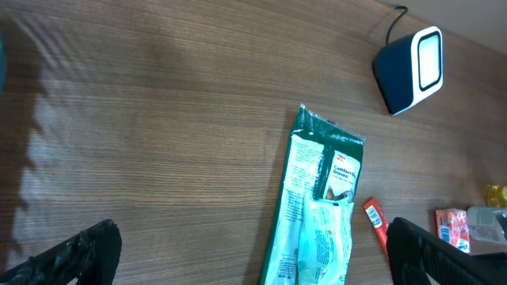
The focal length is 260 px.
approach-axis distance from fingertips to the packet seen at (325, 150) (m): 0.26
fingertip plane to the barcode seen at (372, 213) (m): 0.24
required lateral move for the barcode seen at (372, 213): right
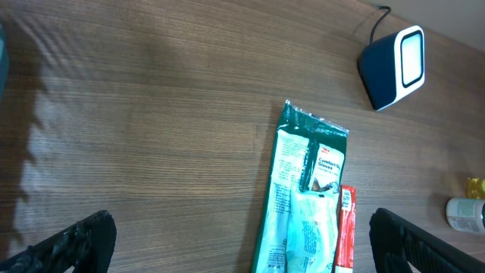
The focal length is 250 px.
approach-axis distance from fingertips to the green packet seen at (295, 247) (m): 0.15
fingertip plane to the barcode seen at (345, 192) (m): 0.24
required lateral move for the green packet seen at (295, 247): right
